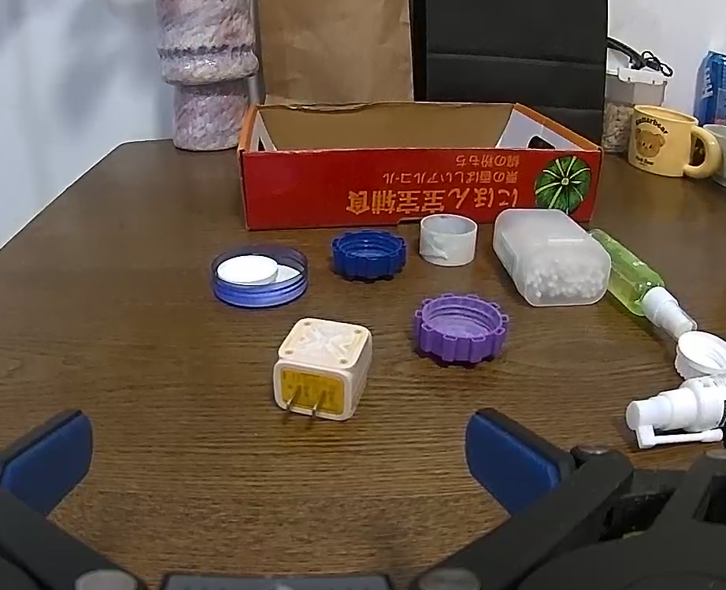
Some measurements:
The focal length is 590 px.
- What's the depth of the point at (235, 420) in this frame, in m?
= 0.293
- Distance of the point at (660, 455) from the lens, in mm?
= 268
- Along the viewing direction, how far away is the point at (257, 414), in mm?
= 297
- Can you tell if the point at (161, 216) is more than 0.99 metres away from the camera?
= No.
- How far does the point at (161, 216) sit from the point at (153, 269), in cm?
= 12.0
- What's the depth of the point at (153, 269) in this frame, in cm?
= 44.6
